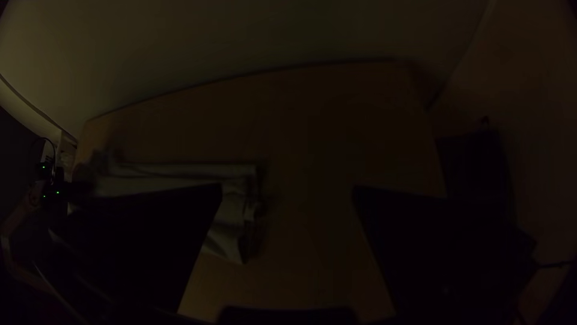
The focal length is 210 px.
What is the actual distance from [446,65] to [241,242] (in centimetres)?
72.7

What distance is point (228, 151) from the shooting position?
402 mm

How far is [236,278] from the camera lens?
0.298m

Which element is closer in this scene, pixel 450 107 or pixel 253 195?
pixel 253 195

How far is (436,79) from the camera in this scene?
21.34 inches

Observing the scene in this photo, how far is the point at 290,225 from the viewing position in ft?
1.076

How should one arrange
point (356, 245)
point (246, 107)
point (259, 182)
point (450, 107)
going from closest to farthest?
point (356, 245) → point (259, 182) → point (246, 107) → point (450, 107)

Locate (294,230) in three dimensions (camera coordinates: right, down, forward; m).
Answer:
(0.012, 0.157, 0.323)

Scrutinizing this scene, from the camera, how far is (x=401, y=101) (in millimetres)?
389

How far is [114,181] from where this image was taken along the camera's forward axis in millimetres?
404

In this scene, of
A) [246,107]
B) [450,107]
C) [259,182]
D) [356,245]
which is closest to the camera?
[356,245]

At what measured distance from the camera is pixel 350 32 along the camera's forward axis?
1.315 feet

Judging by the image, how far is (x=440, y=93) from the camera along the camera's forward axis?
2.010 feet

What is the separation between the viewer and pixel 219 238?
0.329 m

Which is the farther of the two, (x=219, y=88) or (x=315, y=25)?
(x=219, y=88)

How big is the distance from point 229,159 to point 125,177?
0.303m

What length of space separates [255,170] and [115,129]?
20.79 inches

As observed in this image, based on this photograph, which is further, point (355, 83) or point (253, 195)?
point (355, 83)

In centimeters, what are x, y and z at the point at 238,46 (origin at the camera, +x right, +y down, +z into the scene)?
(-11.1, -20.5, 42.7)

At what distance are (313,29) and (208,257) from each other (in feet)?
1.655

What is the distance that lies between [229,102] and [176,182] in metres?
0.213

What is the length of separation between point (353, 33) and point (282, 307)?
565 mm

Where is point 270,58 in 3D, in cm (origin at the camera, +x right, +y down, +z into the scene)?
(-4.0, -18.7, 46.7)
